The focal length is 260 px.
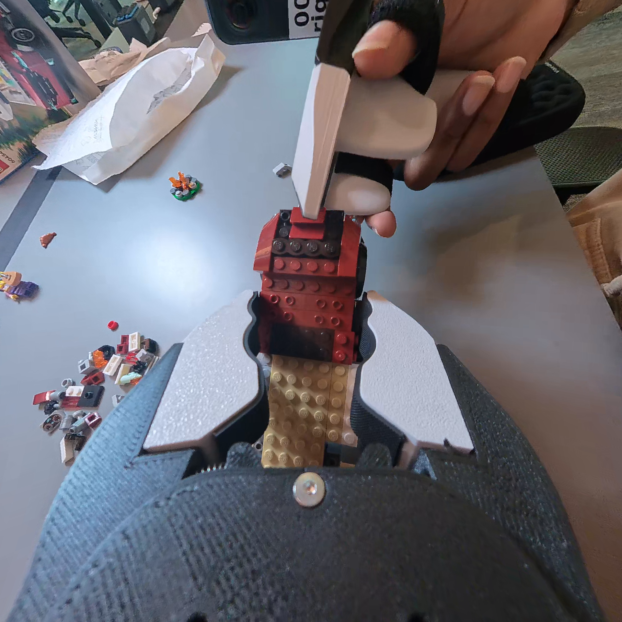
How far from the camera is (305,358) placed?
0.407 ft

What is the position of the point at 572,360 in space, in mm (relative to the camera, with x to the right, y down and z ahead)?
(159, 30, 158)

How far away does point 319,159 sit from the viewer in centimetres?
10.5

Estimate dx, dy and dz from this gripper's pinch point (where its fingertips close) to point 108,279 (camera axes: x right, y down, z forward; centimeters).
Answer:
(-20.6, -2.3, 12.1)

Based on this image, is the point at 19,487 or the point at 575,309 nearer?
the point at 575,309

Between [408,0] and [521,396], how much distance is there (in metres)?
0.201

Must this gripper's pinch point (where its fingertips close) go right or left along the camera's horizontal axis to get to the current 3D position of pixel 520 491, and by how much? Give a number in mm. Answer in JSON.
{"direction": "right", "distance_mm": 43}

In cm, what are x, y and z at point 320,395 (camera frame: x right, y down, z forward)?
(0.4, 4.0, 12.3)

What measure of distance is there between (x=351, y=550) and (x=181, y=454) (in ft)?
0.133

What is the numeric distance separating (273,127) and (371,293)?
296mm

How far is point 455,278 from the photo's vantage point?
19.4 cm

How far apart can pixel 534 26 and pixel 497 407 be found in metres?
0.209

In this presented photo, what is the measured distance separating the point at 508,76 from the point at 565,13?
0.162 ft

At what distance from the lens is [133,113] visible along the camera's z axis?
0.320 meters

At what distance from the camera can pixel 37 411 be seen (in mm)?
218

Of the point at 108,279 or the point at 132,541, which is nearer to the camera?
the point at 132,541

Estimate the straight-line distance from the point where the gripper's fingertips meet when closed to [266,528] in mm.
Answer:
110

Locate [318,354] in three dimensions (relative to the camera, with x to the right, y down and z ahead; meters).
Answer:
(0.003, 0.020, 0.123)

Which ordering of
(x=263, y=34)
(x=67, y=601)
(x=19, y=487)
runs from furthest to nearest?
(x=19, y=487) > (x=263, y=34) > (x=67, y=601)

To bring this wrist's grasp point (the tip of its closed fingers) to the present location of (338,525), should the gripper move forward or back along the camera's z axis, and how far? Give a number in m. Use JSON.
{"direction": "back", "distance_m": 0.099}

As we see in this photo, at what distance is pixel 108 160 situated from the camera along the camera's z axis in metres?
0.321

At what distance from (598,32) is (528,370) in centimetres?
236.5

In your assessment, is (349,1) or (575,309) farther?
(575,309)

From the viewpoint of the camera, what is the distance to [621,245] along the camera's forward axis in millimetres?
174

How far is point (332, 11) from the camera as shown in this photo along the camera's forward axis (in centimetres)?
9.9

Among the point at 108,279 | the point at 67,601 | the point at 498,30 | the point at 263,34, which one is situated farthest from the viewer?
the point at 108,279

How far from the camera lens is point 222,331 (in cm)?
9.7
